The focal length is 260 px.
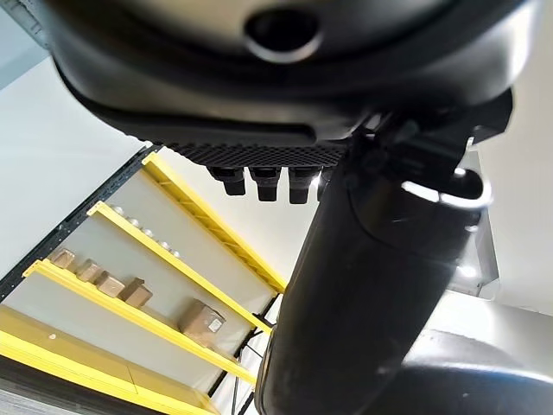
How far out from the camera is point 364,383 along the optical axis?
0.263ft

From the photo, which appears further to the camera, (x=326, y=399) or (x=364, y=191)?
(x=326, y=399)

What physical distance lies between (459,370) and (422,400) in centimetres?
2.0

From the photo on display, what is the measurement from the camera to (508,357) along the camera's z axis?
0.398ft

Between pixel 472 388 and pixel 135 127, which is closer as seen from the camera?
pixel 135 127

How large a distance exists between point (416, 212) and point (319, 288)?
3.2 centimetres

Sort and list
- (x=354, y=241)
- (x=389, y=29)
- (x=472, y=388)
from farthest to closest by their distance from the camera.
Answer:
(x=472, y=388), (x=354, y=241), (x=389, y=29)

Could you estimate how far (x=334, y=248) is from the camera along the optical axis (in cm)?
6.8

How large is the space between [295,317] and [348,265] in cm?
2.6

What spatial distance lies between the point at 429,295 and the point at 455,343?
0.070 meters

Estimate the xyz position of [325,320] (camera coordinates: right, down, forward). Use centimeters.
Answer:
(1.1, 2.9, 7.3)

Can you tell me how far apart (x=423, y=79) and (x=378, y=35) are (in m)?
0.011

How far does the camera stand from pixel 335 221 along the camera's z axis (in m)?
0.068

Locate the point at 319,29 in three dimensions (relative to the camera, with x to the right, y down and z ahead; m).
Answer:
(0.006, -0.034, 0.046)

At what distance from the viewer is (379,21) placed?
0.143 feet

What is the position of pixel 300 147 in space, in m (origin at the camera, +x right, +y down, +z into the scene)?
(0.004, -0.019, 0.070)

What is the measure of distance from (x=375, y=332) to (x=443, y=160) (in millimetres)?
48

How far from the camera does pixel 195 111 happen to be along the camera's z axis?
5.6 centimetres

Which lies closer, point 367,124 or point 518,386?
point 367,124

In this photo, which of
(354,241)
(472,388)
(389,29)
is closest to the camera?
(389,29)

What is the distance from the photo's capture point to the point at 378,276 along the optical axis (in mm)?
66

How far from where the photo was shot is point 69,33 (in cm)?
5.0

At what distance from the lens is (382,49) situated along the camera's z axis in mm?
46
